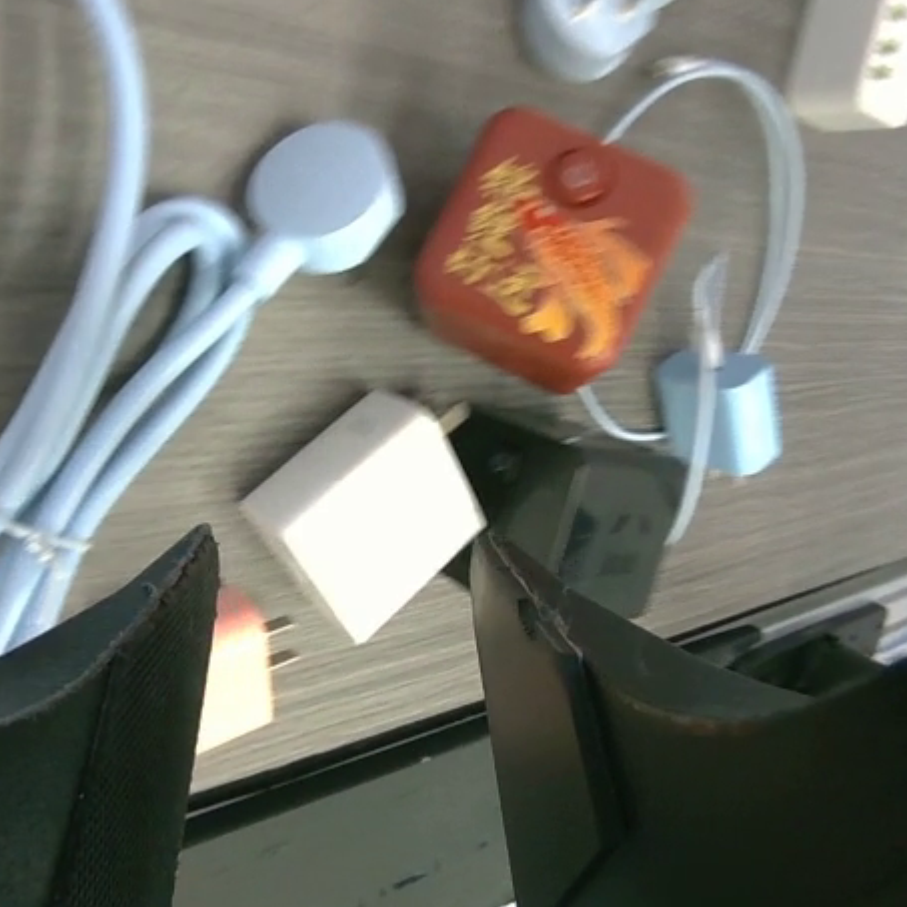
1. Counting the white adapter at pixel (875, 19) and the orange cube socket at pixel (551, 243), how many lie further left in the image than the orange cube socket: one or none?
None.
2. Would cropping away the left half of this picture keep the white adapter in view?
Yes.
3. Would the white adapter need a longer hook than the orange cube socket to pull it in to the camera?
Yes.
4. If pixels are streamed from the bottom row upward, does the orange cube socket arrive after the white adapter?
No.
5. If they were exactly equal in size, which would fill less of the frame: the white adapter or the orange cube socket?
The white adapter.
